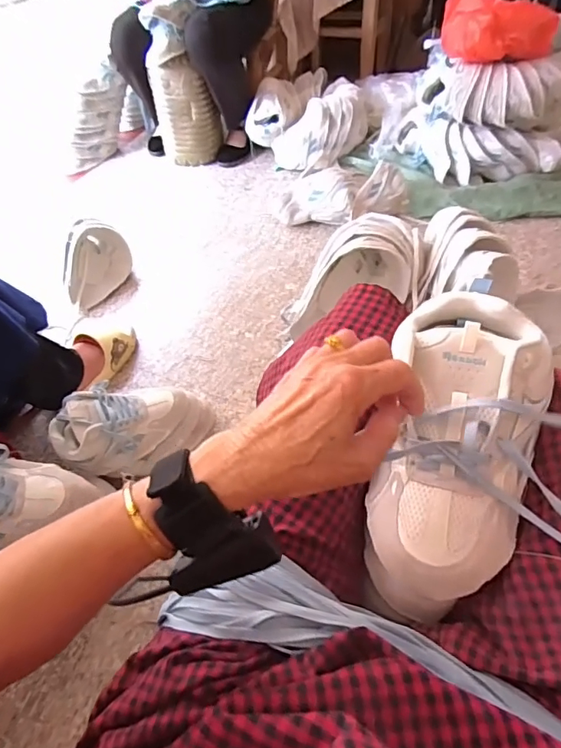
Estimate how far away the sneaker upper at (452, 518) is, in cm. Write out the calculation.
Endpoints: (484, 294), (427, 625)
Physical size ≈ 26.4 cm
Size in the image = sqrt((484 - 427)^2 + (625 - 294)^2) = 336 px
Focal length ≈ 490 px
Distance from the camera = focal length * physical size / size in the image = 490 * 26.4 / 336 = 38.5 cm
